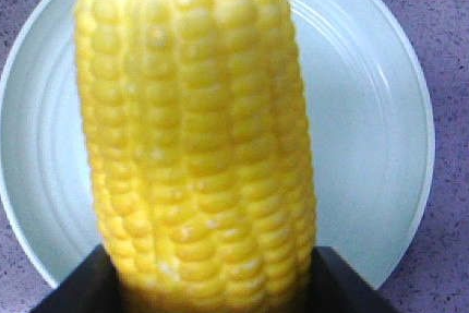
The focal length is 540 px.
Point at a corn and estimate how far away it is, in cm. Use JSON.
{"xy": [196, 127], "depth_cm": 9.1}
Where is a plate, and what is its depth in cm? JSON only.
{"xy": [368, 101], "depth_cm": 26.4}
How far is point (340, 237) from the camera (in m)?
0.26
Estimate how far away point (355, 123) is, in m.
0.27
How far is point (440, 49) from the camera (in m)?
0.29
